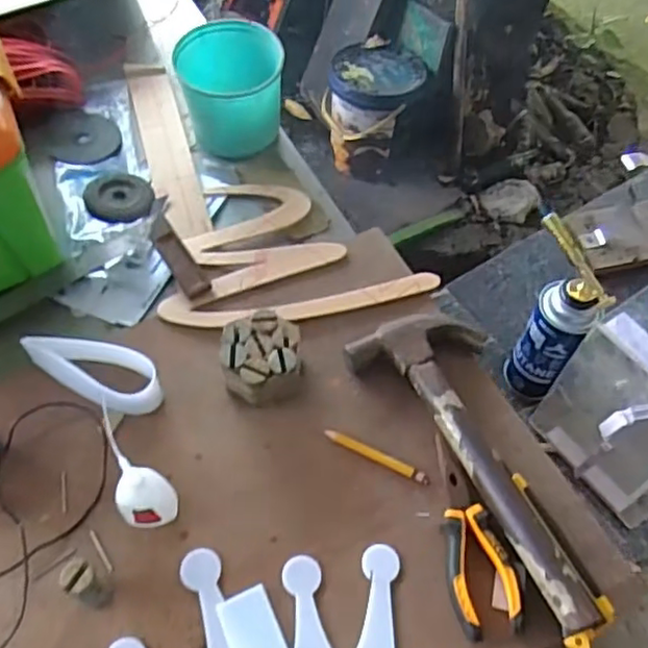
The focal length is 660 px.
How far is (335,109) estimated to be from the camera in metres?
1.529

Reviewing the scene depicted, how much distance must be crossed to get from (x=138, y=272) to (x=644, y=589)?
1.109 m

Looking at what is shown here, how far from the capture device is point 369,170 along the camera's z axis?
1593 millimetres

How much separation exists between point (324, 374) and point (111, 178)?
0.364 metres

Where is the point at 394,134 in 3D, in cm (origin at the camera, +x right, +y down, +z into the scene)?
(16.5, -44.4, 154.9)

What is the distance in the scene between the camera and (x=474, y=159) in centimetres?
163.7

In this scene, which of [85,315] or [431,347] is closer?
[431,347]

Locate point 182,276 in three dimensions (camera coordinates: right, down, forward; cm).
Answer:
(-14.4, -4.8, 67.3)

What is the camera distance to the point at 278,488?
56.4 centimetres

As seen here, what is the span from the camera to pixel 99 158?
796 millimetres

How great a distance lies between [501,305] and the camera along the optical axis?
89.7 cm

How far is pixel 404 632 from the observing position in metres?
0.502

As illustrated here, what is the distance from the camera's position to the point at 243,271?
687 millimetres

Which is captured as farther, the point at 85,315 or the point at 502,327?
the point at 502,327

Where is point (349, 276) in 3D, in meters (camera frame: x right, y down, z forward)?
(0.027, -0.050, 0.691)

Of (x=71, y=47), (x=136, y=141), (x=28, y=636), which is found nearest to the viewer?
(x=28, y=636)

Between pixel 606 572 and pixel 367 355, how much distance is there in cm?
26.1

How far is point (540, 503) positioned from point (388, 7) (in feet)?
4.317

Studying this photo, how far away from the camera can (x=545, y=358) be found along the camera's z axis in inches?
29.38

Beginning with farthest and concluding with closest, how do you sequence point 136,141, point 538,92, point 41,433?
point 538,92
point 136,141
point 41,433

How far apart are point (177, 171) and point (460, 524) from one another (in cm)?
51.4

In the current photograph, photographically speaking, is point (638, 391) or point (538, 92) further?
point (538, 92)

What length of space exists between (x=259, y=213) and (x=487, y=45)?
1006 millimetres
